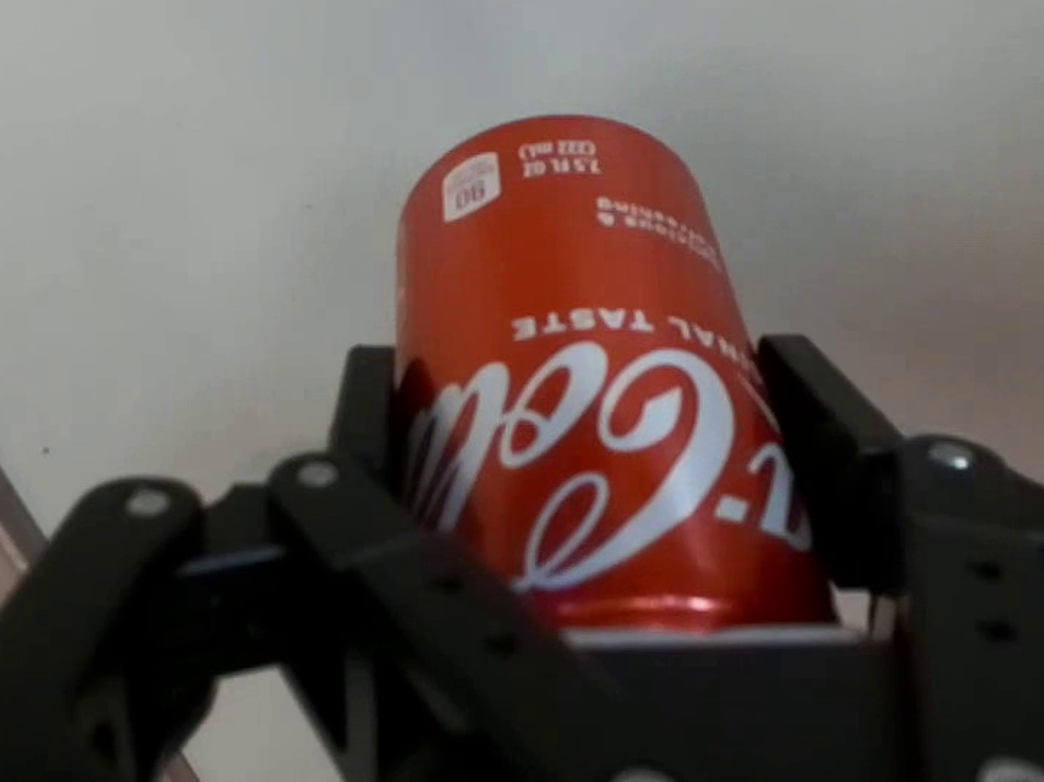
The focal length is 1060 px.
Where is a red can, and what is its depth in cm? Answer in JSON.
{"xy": [595, 457], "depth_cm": 12.5}
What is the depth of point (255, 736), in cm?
37.3
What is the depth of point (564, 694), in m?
0.079
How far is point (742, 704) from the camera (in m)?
0.088
